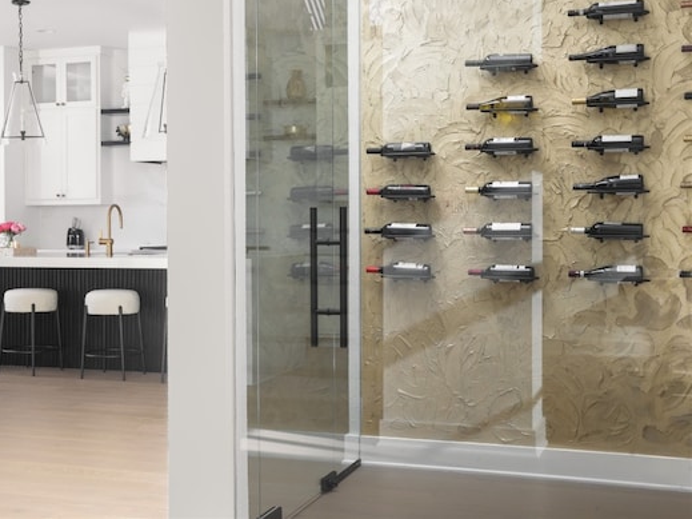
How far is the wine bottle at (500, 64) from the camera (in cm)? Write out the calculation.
Opposite edges: (464, 64), (537, 64)
True size ≈ 24.8 cm
Size in the image = 537 - 464 = 73 px
Focal length ≈ 1020 px
Distance = focal length * true size / size in the image = 1020 * 24.8 / 73 = 346.5 cm
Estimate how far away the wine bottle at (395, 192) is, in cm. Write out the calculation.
Opposite edges: (365, 192), (432, 192)
True size ≈ 24.1 cm
Size in the image = 432 - 365 = 67 px
Distance = focal length * true size / size in the image = 1020 * 24.1 / 67 = 366.9 cm
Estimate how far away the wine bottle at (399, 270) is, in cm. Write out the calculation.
Opposite edges: (365, 269), (432, 273)
True size ≈ 24.2 cm
Size in the image = sqrt((432 - 365)^2 + (273 - 269)^2) = 67 px
Distance = focal length * true size / size in the image = 1020 * 24.2 / 67 = 368.4 cm
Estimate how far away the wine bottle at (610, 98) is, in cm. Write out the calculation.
Opposite edges: (572, 102), (646, 98)
True size ≈ 24.5 cm
Size in the image = sqrt((646 - 572)^2 + (102 - 98)^2) = 74 px
Distance = focal length * true size / size in the image = 1020 * 24.5 / 74 = 337.7 cm
